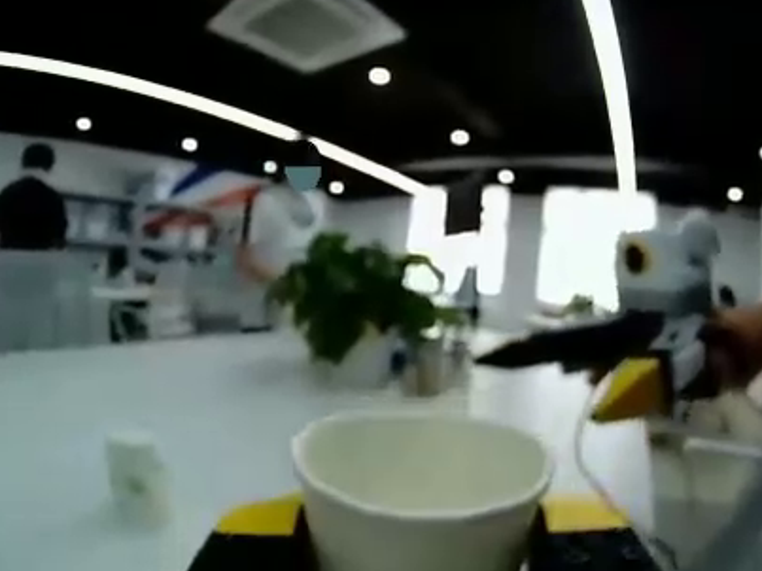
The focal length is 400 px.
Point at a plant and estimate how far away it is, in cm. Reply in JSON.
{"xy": [345, 292], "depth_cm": 70.2}
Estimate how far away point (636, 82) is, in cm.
255.4
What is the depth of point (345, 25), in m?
1.88
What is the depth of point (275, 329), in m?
1.45
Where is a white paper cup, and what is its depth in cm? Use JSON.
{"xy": [420, 500], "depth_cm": 12.5}
